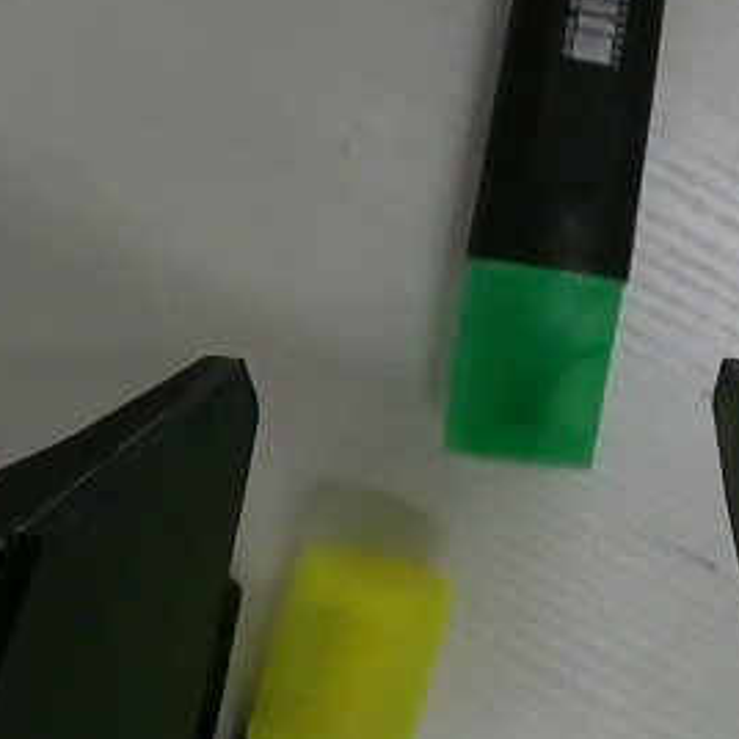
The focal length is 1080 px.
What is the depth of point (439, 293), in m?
0.19
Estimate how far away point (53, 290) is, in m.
0.17
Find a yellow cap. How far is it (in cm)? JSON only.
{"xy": [365, 619], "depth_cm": 17.1}
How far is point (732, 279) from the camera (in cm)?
19.7
